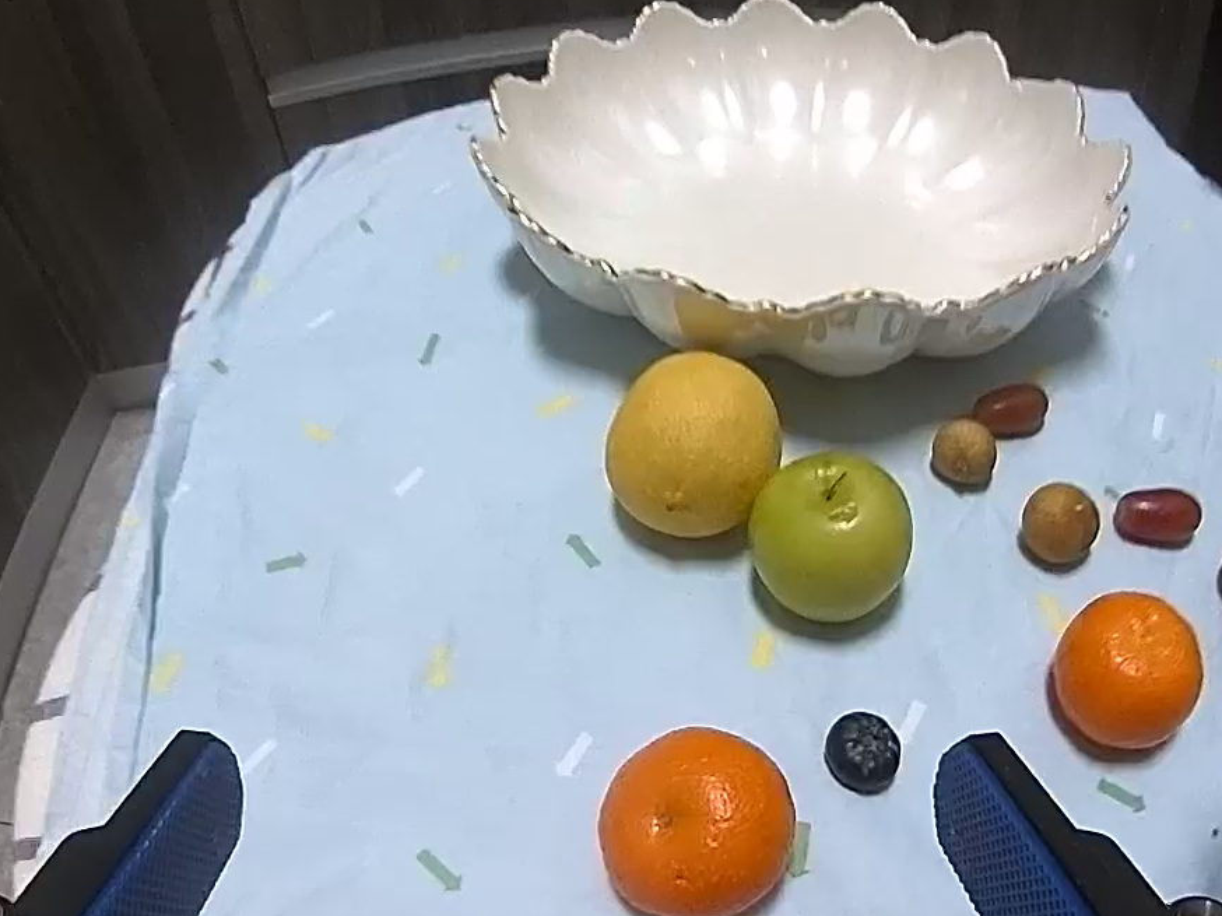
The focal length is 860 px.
Would the green apple turn out too wide for fingers spreading to 8 cm?
A: No
B: Yes
Answer:
A
State which way the blueberry must move sideways for it to be horizontally centred in the photo.
A: left
B: right
Answer:
A
As the frame is displayed, does the orange at <701, 817> sit down or up from the green apple?
A: down
B: up
Answer:
A
What camera-frame translation would place the blueberry at <863, 747> exactly where the orange at <701, 817> is (left/right, up/down, forward/back)?
A: left by 4.7 cm, down by 0.5 cm, back by 3.0 cm
B: right by 4.7 cm, down by 0.5 cm, back by 3.0 cm
Answer:
A
